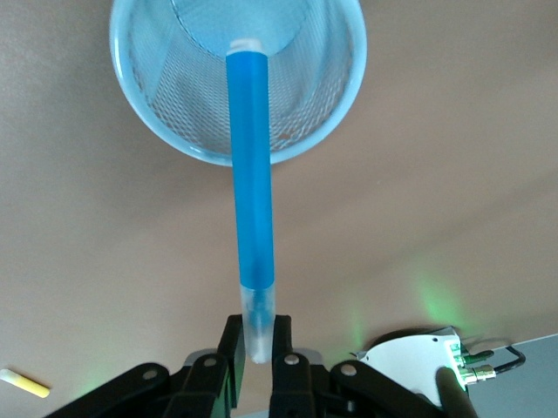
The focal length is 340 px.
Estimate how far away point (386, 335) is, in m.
0.582
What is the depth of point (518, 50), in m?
0.222
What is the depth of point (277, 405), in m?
0.088
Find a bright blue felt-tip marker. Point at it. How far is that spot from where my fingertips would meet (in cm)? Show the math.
Where the fingertips would meet: pixel (258, 333), depth ≈ 16.4 cm
Bright blue felt-tip marker: pixel (247, 60), depth ≈ 11.2 cm
Forward = object depth - fingertip depth = 11.2 - 16.4 = -5.2 cm
Right of the fingertips ≈ 0.0 cm
Down from the fingertips ≈ -11.0 cm
Straight-line distance = √(forward² + right² + down²) = √((-5.2)² + 0.0² + (-11.0)²) = 12.2 cm
